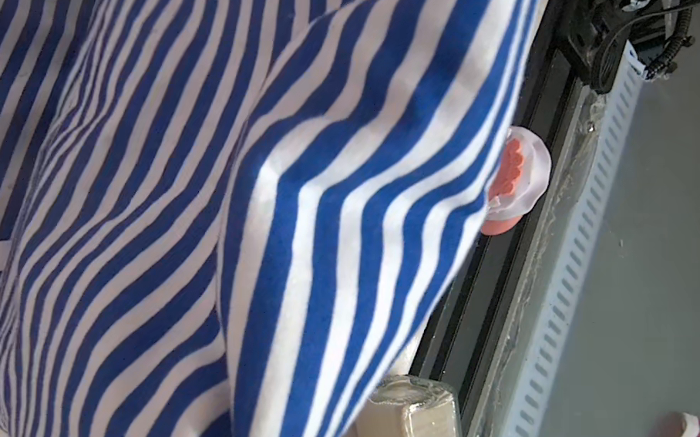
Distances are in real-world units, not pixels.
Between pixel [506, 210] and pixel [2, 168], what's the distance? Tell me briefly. That's roughly 25.0cm.
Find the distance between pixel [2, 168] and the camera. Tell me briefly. Close to 17.8cm.
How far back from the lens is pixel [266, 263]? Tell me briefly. 7.0cm or so.
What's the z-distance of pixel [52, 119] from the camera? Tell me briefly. It's roughly 18.7cm from the lens.
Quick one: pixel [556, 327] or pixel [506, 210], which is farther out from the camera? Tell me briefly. That's pixel [556, 327].
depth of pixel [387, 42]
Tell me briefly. Close to 8.1cm.
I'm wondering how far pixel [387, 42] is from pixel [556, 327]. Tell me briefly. 37.6cm
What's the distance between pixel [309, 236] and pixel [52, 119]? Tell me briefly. Just about 16.4cm.
